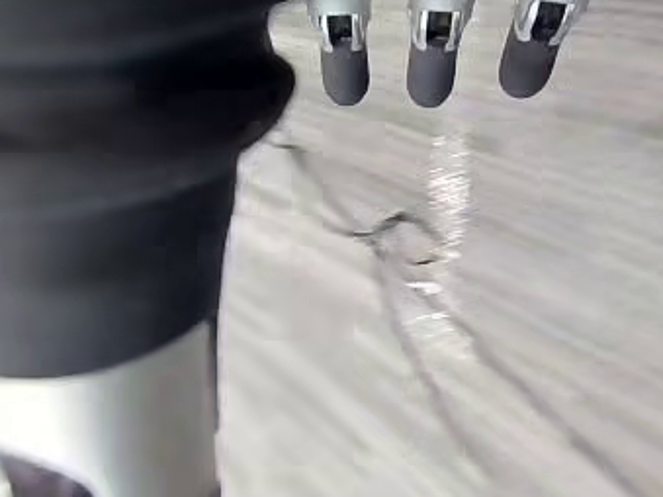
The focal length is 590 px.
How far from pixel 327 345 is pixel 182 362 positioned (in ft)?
3.472

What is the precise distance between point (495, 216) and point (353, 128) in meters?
0.291

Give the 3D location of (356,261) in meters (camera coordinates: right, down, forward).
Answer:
(0.043, 0.020, 1.005)

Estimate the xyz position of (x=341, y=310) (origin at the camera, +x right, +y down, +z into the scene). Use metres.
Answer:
(0.017, 0.108, 1.066)

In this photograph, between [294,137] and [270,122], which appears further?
[294,137]

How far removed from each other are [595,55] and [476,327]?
394 mm

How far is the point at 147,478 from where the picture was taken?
0.077 metres

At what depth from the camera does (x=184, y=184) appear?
63mm

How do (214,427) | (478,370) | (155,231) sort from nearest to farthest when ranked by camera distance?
(155,231), (214,427), (478,370)

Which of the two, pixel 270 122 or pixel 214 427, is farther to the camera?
pixel 214 427

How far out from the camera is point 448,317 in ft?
2.873

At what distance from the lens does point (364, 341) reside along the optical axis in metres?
1.034

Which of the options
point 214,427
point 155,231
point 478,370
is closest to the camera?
point 155,231

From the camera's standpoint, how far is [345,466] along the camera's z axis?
115.5 cm

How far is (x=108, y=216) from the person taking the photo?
0.199ft

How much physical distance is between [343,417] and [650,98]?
2.516 ft

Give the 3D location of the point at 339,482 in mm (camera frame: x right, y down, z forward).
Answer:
(15, 449, 1184)

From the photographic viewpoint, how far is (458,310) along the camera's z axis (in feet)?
2.826

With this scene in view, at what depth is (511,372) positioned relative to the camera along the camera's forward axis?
2.678ft

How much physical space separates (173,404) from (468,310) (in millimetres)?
804

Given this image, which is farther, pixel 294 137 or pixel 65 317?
pixel 294 137

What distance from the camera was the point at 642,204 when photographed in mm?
633
